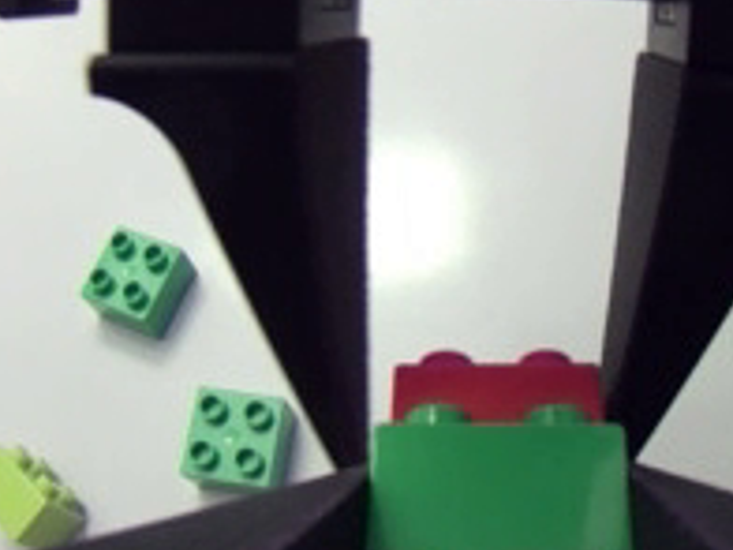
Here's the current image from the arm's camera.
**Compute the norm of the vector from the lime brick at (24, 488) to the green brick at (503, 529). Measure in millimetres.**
213 mm

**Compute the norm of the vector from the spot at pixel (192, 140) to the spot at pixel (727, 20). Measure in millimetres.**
71 mm

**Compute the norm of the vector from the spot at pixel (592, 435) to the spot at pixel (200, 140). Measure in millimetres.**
65 mm

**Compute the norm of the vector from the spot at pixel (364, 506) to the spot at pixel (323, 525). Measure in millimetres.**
18 mm

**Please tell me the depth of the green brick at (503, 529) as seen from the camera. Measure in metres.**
0.101 m

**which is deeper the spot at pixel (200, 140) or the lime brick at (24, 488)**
the lime brick at (24, 488)

